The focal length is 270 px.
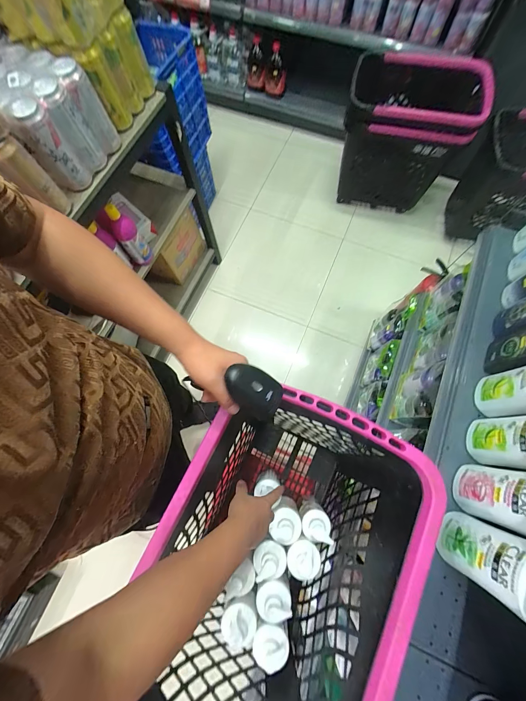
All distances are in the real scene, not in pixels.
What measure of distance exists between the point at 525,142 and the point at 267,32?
138.7 cm

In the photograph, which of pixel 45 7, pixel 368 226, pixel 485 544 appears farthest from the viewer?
pixel 368 226

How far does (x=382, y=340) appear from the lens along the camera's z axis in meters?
1.104

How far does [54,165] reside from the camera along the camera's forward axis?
62.7cm

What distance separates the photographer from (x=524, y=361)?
47.7cm

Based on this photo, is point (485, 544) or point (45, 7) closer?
point (485, 544)

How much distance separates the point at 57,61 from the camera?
57.3 cm

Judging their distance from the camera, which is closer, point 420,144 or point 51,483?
point 51,483

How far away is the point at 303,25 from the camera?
1.325m

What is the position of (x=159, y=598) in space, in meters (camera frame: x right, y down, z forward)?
(-0.118, 0.284, 0.314)

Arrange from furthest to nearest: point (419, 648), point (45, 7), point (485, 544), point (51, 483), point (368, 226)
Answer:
point (368, 226), point (45, 7), point (419, 648), point (485, 544), point (51, 483)

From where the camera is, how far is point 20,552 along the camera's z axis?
0.193 meters

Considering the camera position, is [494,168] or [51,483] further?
[494,168]

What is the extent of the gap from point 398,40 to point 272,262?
3.785 ft

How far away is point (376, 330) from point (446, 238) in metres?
0.875

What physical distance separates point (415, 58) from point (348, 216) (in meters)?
0.647

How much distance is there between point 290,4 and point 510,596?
81.91 inches

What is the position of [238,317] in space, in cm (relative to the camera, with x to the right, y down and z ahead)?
(-14.4, -18.8, 158.2)

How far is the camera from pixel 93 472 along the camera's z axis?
0.271m

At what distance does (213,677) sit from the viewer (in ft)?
1.715

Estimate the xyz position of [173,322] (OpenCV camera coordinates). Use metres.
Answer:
(-0.129, -0.041, 0.393)

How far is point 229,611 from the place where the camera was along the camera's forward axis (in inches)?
23.31

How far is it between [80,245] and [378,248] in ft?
5.273
